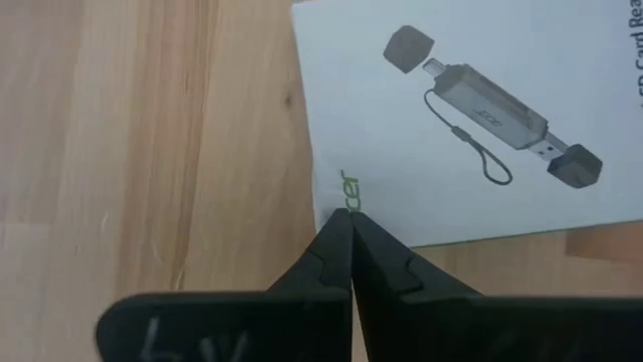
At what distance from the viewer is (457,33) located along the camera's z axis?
0.329 ft

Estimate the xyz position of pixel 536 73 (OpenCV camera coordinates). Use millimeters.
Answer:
(68, -33, 101)

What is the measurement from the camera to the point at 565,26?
102 millimetres

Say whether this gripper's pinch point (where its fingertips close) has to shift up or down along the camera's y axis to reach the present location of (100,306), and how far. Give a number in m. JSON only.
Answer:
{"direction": "down", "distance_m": 0.018}

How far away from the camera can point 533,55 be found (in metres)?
0.101

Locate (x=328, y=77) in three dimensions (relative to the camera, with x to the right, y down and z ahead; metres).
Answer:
(0.002, -0.030, 0.097)

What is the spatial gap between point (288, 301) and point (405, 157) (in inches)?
2.81

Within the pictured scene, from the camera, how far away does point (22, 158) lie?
9.3 centimetres

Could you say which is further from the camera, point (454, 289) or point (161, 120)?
point (161, 120)

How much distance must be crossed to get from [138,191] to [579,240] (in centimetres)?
13.8

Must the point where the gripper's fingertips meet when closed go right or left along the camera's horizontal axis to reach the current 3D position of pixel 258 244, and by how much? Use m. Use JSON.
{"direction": "left", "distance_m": 0.029}

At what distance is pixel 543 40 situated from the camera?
0.101m

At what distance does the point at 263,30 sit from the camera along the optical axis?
0.098 m

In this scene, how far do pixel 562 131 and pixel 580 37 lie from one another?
0.030 metres

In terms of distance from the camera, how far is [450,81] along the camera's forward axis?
0.101 metres

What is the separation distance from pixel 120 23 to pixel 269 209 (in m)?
0.070

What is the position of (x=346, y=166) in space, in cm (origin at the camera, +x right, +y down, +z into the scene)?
(0.7, -0.4, 9.7)

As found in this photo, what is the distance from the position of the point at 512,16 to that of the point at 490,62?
0.017 metres

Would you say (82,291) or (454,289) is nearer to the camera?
(454,289)

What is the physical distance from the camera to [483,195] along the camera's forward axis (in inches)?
3.95

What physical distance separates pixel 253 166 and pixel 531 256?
3.65 inches

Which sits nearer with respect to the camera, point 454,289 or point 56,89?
point 454,289

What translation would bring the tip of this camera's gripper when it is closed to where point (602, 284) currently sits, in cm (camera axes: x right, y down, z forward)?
(8.5, 1.7, 0.1)

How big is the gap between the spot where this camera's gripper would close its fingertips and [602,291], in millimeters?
88

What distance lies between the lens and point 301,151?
9.7cm
